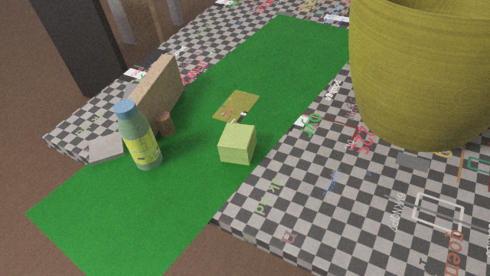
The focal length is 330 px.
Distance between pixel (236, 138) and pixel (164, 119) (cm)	13.3 cm
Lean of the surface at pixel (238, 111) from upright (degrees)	90°
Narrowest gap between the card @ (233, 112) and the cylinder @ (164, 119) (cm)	6.9 cm
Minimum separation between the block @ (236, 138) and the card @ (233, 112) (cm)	3.4 cm
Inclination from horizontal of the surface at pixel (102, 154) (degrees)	1°
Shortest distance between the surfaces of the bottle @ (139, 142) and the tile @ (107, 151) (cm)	2.5 cm
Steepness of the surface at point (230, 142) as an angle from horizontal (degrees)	1°
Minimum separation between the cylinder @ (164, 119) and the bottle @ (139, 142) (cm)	3.2 cm
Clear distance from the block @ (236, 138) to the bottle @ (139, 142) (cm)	9.6 cm
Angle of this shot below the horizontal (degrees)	45°
